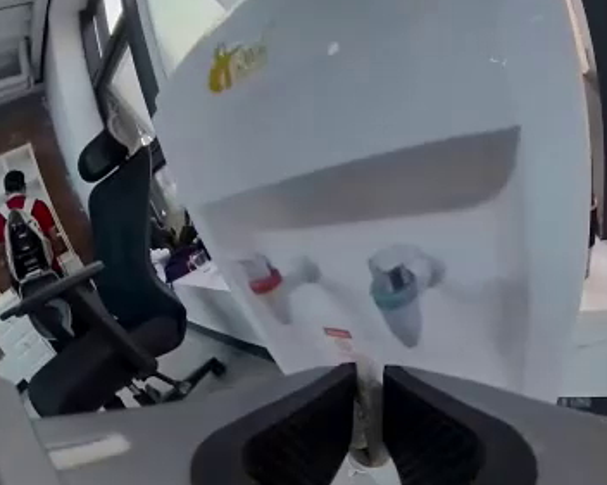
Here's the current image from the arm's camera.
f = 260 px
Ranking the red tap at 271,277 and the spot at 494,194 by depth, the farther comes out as the red tap at 271,277.
